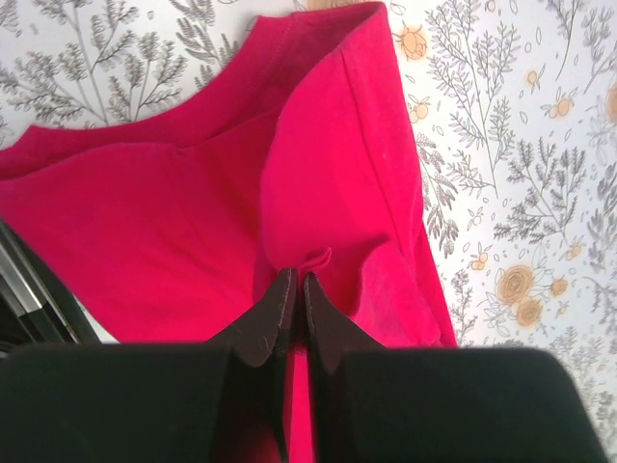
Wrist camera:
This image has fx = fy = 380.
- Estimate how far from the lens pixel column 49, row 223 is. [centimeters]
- Approx. 22 cm
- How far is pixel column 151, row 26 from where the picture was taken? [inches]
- Approx. 8 in
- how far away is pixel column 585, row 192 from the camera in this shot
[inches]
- Approx. 13 in
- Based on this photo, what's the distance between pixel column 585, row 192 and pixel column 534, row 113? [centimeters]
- Approx. 10 cm
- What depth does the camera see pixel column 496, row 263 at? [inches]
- Approx. 13 in
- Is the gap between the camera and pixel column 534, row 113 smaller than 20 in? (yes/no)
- Yes
